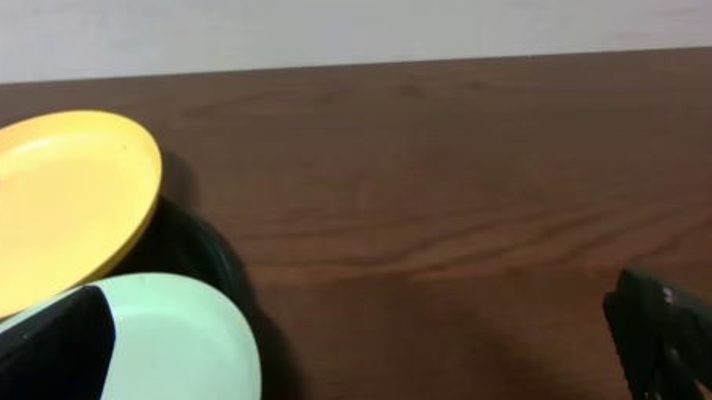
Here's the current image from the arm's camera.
the yellow plate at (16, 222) distance to camera = 0.35 m
end effector lateral offset to the yellow plate = left 0.23 m
